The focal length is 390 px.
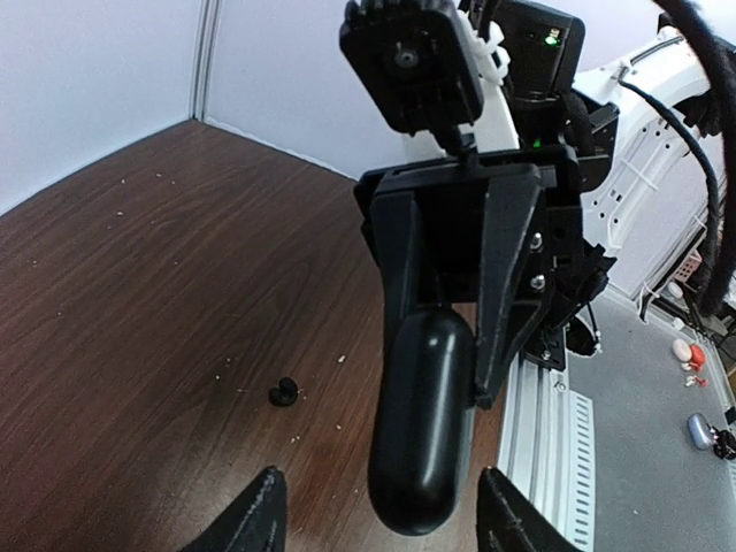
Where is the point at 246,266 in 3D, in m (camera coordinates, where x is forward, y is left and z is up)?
(0.439, 0.155, 0.026)

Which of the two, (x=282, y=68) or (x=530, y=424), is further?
(x=282, y=68)

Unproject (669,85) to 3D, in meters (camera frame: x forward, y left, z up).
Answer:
(0.230, -0.244, 0.169)

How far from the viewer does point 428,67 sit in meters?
0.105

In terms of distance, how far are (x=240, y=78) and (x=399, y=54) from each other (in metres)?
0.738

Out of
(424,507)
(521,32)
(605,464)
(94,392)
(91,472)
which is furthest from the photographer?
(605,464)

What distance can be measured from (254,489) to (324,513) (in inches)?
9.03

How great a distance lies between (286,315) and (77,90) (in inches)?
19.73

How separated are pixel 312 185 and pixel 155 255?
0.292 meters

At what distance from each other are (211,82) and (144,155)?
0.266m

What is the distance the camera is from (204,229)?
464 mm

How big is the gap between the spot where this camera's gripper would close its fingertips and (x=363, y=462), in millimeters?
238

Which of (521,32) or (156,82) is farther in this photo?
(156,82)

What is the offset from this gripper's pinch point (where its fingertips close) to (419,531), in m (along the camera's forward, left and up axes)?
(-0.006, -0.010, -0.011)

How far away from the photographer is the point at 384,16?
9.1cm

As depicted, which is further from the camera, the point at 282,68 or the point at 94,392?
the point at 282,68

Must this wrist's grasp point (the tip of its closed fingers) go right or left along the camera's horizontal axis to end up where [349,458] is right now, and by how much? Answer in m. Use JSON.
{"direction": "left", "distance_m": 0.026}

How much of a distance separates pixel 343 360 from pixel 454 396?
29.9 centimetres

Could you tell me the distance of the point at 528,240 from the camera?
0.124m

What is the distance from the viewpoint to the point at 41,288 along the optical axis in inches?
12.47

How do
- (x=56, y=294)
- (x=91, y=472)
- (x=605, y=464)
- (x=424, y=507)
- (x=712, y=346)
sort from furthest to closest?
(x=712, y=346), (x=605, y=464), (x=56, y=294), (x=91, y=472), (x=424, y=507)

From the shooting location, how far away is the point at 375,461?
3.64 inches

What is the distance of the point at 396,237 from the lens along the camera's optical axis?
141 mm

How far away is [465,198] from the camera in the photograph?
14.4 centimetres

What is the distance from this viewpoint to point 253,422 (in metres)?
0.307

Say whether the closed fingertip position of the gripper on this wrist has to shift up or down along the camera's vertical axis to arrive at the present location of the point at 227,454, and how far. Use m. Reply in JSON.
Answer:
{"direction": "down", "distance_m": 0.082}

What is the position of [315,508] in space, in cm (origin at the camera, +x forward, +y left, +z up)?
(26.8, 4.9, -17.3)
